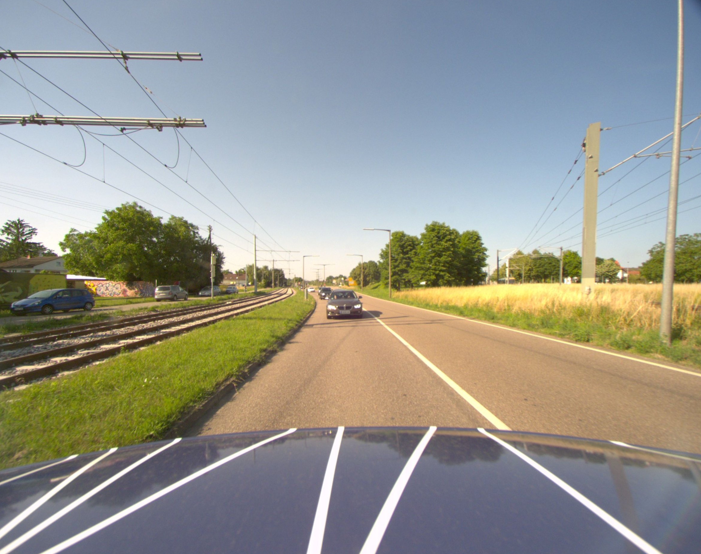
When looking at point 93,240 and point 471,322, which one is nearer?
point 471,322

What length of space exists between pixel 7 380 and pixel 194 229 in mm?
43962

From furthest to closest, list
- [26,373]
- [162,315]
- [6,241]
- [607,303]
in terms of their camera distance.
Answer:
[6,241]
[162,315]
[607,303]
[26,373]

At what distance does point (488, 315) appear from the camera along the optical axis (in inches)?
447

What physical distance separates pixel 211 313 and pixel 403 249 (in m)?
36.5

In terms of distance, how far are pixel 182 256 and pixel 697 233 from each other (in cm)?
9930

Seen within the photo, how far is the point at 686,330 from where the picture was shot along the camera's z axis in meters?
6.19

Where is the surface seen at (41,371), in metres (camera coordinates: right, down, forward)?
(-6.52, 2.00, 5.42)

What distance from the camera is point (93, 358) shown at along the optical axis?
640cm

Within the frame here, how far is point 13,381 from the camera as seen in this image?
188 inches

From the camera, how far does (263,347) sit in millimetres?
6581

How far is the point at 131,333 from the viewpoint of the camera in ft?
31.3

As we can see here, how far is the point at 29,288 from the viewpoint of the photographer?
882 inches

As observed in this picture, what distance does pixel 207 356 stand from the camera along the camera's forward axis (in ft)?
17.9

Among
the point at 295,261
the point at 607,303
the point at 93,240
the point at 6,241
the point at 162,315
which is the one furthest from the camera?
the point at 6,241

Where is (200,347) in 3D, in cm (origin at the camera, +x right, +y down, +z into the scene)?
(-352, 165, 617)

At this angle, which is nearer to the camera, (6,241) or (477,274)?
(477,274)

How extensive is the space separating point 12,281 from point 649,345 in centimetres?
3696

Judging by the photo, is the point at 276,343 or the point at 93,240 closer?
the point at 276,343

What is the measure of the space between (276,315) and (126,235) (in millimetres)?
34232

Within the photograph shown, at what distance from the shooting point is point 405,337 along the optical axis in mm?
8262

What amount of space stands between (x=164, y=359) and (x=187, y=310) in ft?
48.3

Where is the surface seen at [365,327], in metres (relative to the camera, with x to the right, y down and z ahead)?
(0.56, 2.02, 10.73)
